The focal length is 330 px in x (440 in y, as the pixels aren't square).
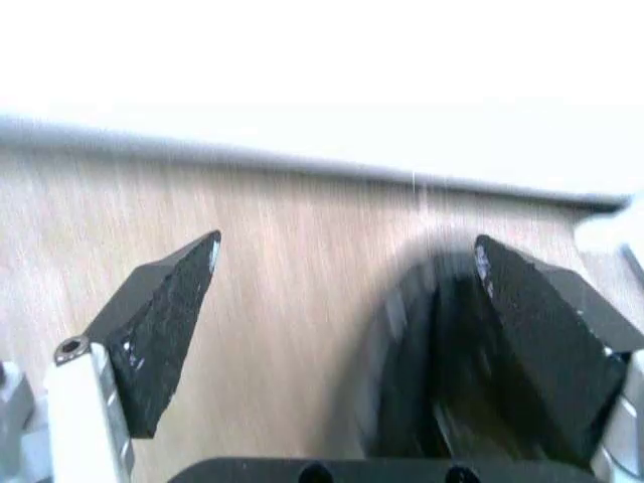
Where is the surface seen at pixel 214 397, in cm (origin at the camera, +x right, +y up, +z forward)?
(-12.9, -14.4, 40.2)

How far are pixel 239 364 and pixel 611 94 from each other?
0.702 meters

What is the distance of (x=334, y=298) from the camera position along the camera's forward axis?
51.5 centimetres

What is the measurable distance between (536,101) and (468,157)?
0.418 feet

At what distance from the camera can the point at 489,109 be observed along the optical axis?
0.556 meters

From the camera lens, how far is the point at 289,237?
53.9cm

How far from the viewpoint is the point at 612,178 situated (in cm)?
72.4

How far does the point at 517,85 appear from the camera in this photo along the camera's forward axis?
0.527m

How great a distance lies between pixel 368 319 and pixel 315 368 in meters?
0.111

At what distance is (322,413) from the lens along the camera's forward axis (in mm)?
432

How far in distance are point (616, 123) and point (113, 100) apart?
870 mm

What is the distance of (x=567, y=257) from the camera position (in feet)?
2.391

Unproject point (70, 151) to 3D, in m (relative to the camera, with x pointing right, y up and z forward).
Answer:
(-0.374, 0.104, 0.485)

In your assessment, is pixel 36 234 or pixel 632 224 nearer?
pixel 36 234

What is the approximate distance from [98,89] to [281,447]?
0.437 meters

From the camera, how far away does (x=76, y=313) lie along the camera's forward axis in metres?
0.396

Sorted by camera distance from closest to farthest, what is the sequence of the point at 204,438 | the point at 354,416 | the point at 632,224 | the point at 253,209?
the point at 204,438 < the point at 354,416 < the point at 253,209 < the point at 632,224

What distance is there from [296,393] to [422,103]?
396 mm

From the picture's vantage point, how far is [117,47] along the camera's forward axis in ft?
1.352

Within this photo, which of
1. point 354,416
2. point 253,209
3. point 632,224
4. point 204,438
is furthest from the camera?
point 632,224

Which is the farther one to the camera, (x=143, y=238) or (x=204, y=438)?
(x=143, y=238)

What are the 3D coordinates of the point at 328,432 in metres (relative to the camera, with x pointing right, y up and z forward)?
(0.012, -0.185, 0.424)

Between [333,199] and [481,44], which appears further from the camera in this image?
[333,199]
